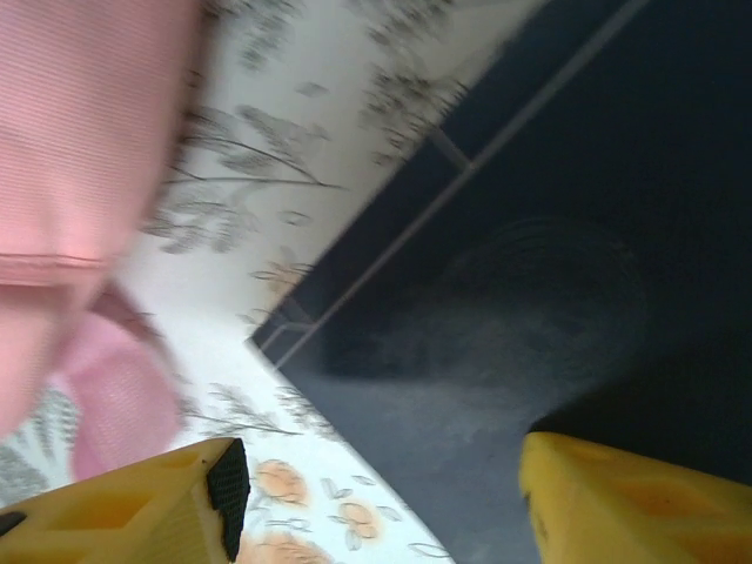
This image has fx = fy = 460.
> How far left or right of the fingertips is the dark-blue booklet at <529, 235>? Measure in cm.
2.6 cm right
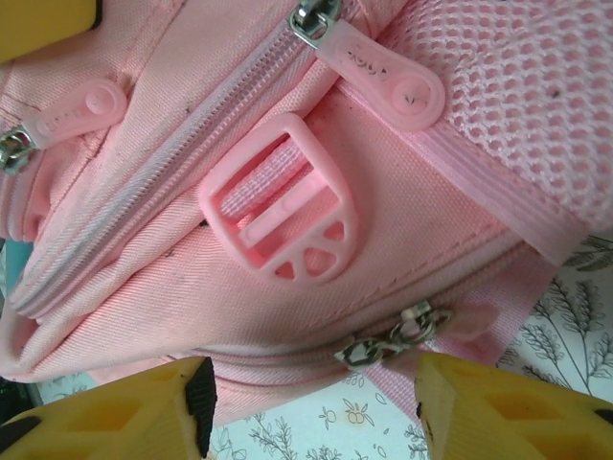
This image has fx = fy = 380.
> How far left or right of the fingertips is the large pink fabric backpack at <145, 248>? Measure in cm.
4.8 cm left
